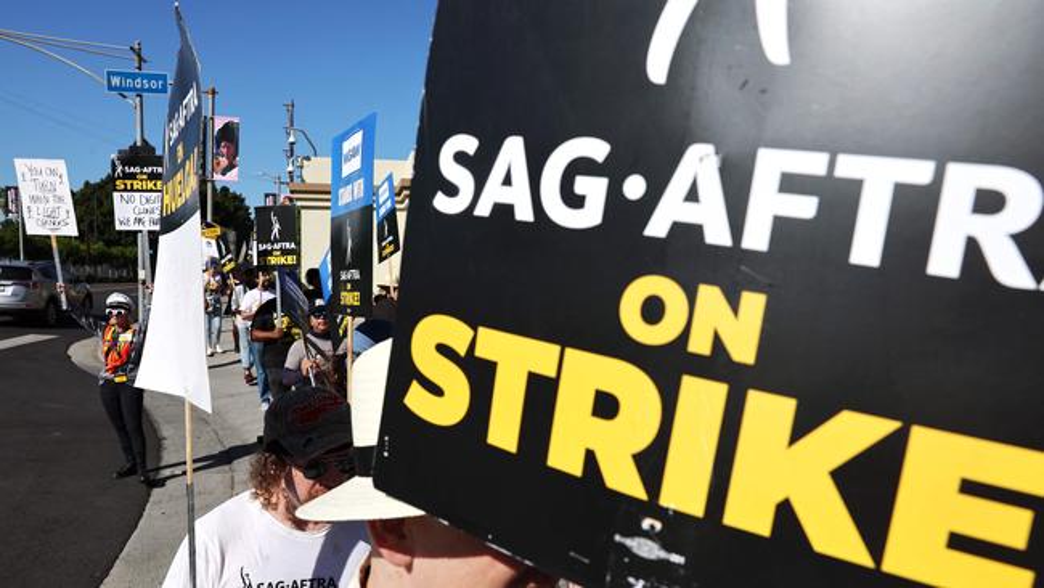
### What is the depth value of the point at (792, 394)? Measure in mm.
1092 millimetres

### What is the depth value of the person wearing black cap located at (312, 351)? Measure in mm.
4878 millimetres

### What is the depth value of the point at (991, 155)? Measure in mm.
1019 millimetres

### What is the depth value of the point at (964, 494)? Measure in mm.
1039 millimetres

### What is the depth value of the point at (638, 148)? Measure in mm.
1165 millimetres

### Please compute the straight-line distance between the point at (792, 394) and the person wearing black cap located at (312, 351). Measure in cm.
414.6 centimetres

